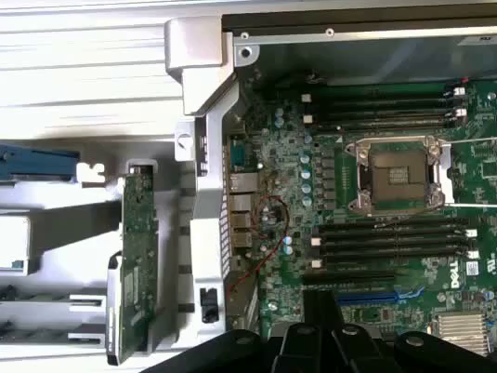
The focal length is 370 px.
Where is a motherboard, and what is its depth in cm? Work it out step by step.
Location: (373, 193)
Edge pixels: (388, 84), (392, 338)
Span in pixels = √((392 − 388)² + (338 − 84)²) = 254 px
Real span ≈ 25.0 cm
Distance = focal length × real span / span in pixels = 370 × 25.0 / 254 = 36.4 cm
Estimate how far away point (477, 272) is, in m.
0.359
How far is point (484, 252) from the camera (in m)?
0.360
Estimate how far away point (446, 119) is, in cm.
36.3
